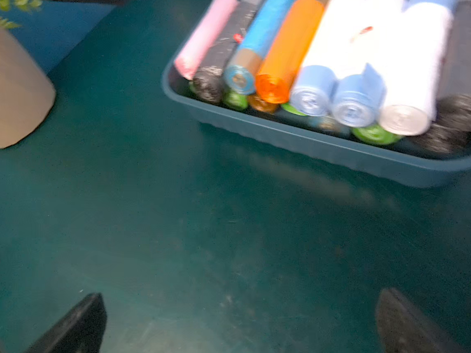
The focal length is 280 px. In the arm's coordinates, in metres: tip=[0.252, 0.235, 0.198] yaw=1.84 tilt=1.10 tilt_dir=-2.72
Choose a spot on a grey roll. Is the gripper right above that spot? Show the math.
Grey roll: pixel (208, 81)
Where the gripper would land: (293, 348)
Offset right in the image ≈ -0.062 m
Offset up in the image ≈ 0.255 m
Image right, in the arm's axes = (cos(yaw), sin(yaw)) = (cos(1.84), sin(1.84)) = (-0.266, 0.964)
Image up, in the arm's axes = (-sin(yaw), cos(yaw)) = (-0.964, -0.266)
Move = offset right * image right + offset up * image up = -0.062 * (-0.266, 0.964) + 0.255 * (-0.964, -0.266) = (-0.229, -0.128) m
Target = tip + move = (0.252, 0.235) + (-0.229, -0.128) = (0.023, 0.107) m
Length of the move = sqrt((-0.229)^2 + (-0.128)^2) = 0.262 m
Lined up (within 0.02 m)? 0.262 >= 0.02, so no
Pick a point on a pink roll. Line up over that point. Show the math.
Pink roll: pixel (206, 33)
Where the gripper would land: (293, 348)
Offset right in the image ≈ -0.065 m
Offset up in the image ≈ 0.334 m
Image right, in the arm's axes = (cos(yaw), sin(yaw)) = (cos(1.84), sin(1.84)) = (-0.266, 0.964)
Image up, in the arm's axes = (-sin(yaw), cos(yaw)) = (-0.964, -0.266)
Move = offset right * image right + offset up * image up = -0.065 * (-0.266, 0.964) + 0.334 * (-0.964, -0.266) = (-0.305, -0.152) m
Target = tip + move = (0.252, 0.235) + (-0.305, -0.152) = (-0.053, 0.083) m
Length of the move = sqrt((-0.305)^2 + (-0.152)^2) = 0.341 m
Lined up already (within 0.02 m)? 0.341 >= 0.02, so no
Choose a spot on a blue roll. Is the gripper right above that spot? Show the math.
Blue roll: pixel (244, 64)
Where the gripper would land: (293, 348)
Offset right in the image ≈ -0.015 m
Offset up in the image ≈ 0.255 m
Image right, in the arm's axes = (cos(yaw), sin(yaw)) = (cos(1.84), sin(1.84)) = (-0.266, 0.964)
Image up, in the arm's axes = (-sin(yaw), cos(yaw)) = (-0.964, -0.266)
Move = offset right * image right + offset up * image up = -0.015 * (-0.266, 0.964) + 0.255 * (-0.964, -0.266) = (-0.242, -0.082) m
Target = tip + move = (0.252, 0.235) + (-0.242, -0.082) = (0.010, 0.153) m
Length of the move = sqrt((-0.242)^2 + (-0.082)^2) = 0.256 m
Lined up (within 0.02 m)? 0.256 >= 0.02, so no
